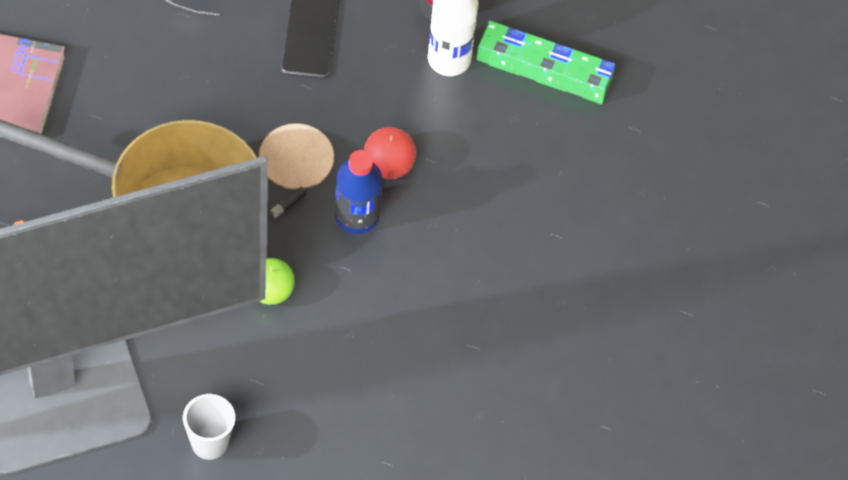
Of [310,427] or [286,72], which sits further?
[286,72]

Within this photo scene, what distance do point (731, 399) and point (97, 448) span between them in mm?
838

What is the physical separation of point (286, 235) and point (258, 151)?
0.452ft

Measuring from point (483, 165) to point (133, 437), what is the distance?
2.062 ft

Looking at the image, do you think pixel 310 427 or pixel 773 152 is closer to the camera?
pixel 310 427

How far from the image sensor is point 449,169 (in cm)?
395.7

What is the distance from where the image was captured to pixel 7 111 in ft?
12.90

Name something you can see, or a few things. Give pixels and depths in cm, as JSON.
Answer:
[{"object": "coaster", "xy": [297, 156], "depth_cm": 395.0}, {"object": "box", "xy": [545, 62], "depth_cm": 400.5}]

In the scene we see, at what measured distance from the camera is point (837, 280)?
153.75 inches

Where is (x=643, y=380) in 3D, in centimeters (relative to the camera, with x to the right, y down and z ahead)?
(29.2, 18.7, 381.6)

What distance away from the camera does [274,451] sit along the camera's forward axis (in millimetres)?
3737

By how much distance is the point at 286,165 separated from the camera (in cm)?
394.2

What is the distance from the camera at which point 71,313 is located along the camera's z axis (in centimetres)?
355.6

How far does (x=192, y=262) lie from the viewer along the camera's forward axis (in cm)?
355.0

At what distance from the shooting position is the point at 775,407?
12.490 feet

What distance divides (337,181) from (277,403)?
12.12 inches

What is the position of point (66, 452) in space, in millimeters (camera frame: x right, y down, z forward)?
(-462, 275, 3710)
